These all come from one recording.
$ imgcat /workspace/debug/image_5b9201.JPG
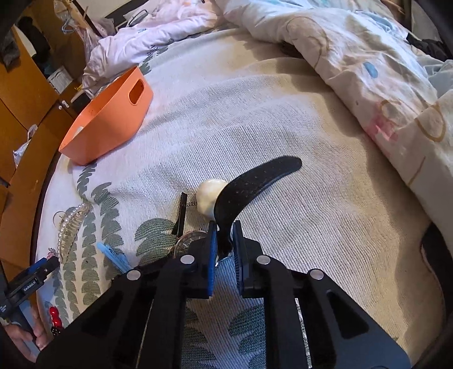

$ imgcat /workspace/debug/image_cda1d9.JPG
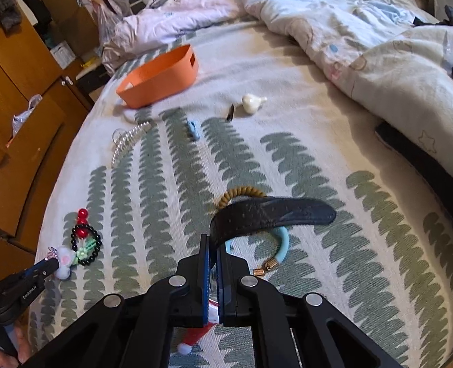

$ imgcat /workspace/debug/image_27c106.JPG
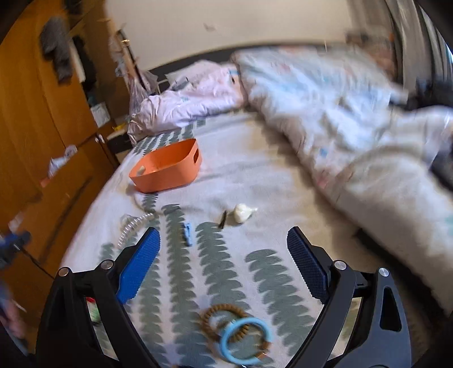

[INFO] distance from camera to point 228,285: 20.0 centimetres.
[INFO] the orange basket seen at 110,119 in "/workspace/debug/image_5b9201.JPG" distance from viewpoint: 18.3 centimetres.
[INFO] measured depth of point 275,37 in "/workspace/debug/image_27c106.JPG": 116.2 centimetres.
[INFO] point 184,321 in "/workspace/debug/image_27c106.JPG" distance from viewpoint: 17.0 centimetres.
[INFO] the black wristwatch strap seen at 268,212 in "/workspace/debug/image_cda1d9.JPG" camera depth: 9.7 centimetres.
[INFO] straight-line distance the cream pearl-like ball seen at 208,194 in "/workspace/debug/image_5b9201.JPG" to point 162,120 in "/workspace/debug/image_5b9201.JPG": 14.7 centimetres.
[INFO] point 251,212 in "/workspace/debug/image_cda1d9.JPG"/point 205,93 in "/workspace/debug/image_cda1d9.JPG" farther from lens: Point 205,93 in "/workspace/debug/image_cda1d9.JPG".
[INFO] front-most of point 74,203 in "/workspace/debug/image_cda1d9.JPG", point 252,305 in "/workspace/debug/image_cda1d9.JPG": Point 252,305 in "/workspace/debug/image_cda1d9.JPG".
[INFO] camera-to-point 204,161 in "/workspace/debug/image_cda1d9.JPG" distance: 27.5 centimetres.
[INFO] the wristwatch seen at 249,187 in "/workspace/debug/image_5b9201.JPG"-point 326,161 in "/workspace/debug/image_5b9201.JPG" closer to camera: The wristwatch seen at 249,187 in "/workspace/debug/image_5b9201.JPG".
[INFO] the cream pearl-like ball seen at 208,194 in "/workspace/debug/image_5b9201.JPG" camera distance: 12.4 centimetres.
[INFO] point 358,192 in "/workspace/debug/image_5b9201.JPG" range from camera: 10.9 centimetres.
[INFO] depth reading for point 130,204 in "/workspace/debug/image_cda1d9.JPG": 28.9 centimetres.
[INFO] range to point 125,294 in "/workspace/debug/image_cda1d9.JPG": 21.1 centimetres.
